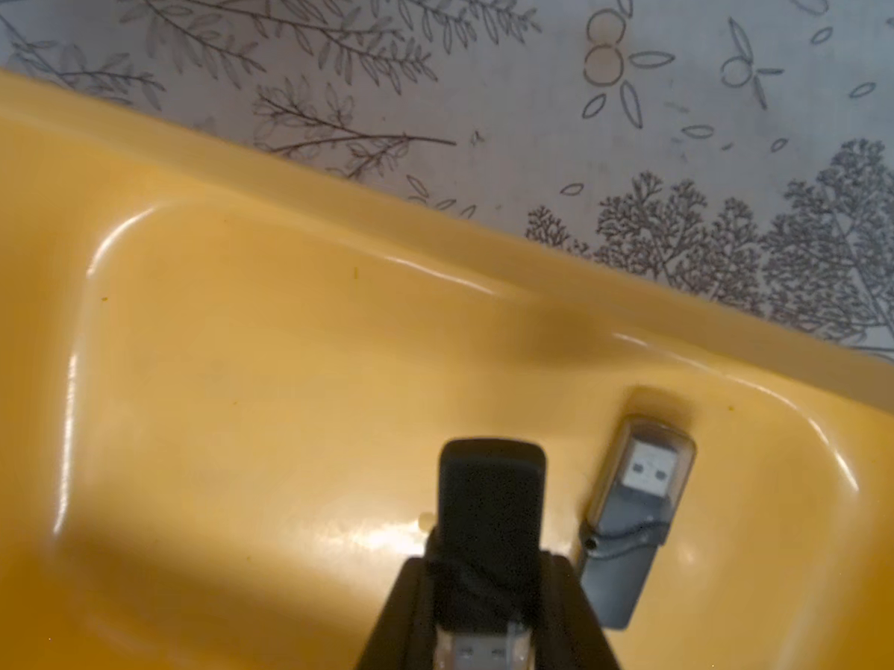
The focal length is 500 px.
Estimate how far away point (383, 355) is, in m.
0.136
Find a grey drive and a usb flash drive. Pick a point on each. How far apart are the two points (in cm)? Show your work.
Grey drive: pixel (628, 530), depth ≈ 12.8 cm
Usb flash drive: pixel (485, 659), depth ≈ 8.3 cm
Offset in the image plane ≈ 3.7 cm
Depth offset = 12.8 − 8.3 = 4.5 cm
Total distance = √(offset in the image plane² + depth offset²) = √(3.7² + 4.5²) = 5.8 cm
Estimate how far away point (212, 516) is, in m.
0.148
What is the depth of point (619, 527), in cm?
12.9
